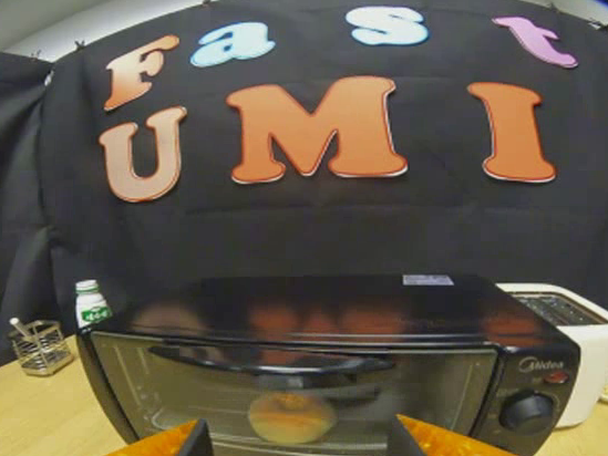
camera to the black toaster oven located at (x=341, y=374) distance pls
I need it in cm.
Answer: about 17.9 cm
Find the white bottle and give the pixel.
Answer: (x=90, y=304)
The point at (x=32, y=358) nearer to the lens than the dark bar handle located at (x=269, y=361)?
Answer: no
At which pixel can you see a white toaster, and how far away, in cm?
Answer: (x=599, y=356), 21.9 cm
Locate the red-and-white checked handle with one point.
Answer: I can't find the red-and-white checked handle in this picture.
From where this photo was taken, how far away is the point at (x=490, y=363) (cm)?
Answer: about 16.4 cm
